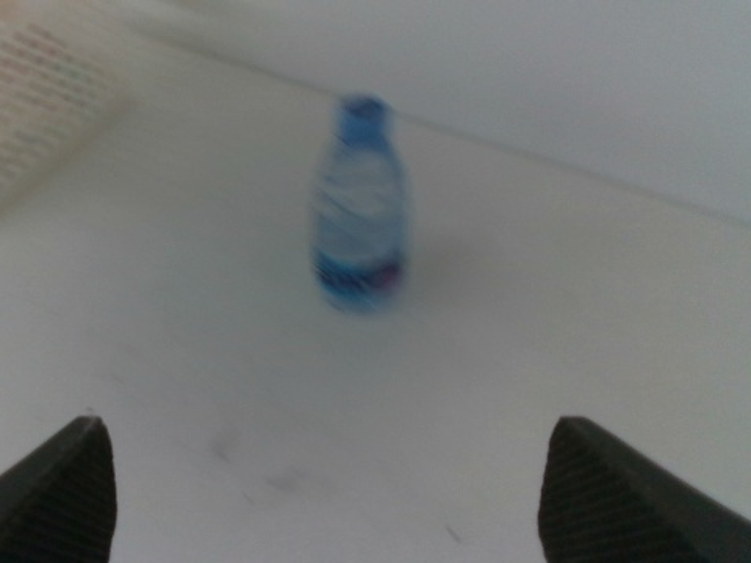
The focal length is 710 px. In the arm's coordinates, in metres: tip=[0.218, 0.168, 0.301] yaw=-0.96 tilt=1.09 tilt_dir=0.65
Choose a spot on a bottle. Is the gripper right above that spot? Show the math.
Bottle: at (360, 211)
Spot straight below the gripper: below the picture
Offset right in the picture ≈ 0.025 m
Offset up in the picture ≈ 0.276 m
Picture right, in the arm's axes = (cos(yaw), sin(yaw)) = (cos(-0.96), sin(-0.96)) = (0.574, -0.819)
Picture up, in the arm's axes = (-sin(yaw), cos(yaw)) = (0.819, 0.574)
Move = offset right * picture right + offset up * picture up = 0.025 * (0.574, -0.819) + 0.276 * (0.819, 0.574) = (0.240, 0.138) m
Target = tip + move = (0.218, 0.168) + (0.240, 0.138) = (0.458, 0.306) m
Distance to move = sqrt(0.240^2 + 0.138^2) = 0.277 m
Lined up (within 0.02 m)? 0.277 >= 0.02, so no
